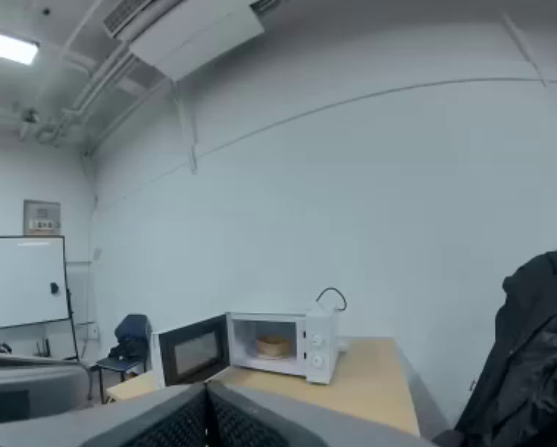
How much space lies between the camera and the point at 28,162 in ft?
4.989

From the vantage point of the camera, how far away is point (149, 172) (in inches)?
74.49

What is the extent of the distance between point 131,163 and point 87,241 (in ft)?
3.798

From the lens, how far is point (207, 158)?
1655mm

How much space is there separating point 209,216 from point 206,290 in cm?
54.7

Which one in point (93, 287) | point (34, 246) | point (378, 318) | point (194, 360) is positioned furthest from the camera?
point (93, 287)

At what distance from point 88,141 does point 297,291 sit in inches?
120.00

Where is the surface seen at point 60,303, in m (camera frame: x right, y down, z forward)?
(-2.051, 0.700, 1.362)

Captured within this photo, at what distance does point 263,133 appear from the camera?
151.9 cm

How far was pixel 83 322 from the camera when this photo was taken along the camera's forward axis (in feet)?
5.780

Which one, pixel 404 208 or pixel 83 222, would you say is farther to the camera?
pixel 83 222

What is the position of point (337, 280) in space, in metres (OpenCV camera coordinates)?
(0.332, 0.301, 1.235)

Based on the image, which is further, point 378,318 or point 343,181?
point 343,181

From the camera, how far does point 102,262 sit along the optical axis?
6.670 feet

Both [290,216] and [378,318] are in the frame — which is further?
[290,216]

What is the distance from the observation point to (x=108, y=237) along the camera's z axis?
2.035 meters

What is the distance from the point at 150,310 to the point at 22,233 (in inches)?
67.70

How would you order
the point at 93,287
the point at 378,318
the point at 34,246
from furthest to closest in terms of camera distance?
the point at 93,287, the point at 34,246, the point at 378,318

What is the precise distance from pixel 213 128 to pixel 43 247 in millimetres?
1953

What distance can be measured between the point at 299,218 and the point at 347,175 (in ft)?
1.189

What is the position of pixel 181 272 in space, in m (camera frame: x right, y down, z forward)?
(-0.754, 0.377, 1.598)

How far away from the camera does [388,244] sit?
3.870 ft

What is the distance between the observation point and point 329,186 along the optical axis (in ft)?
4.351
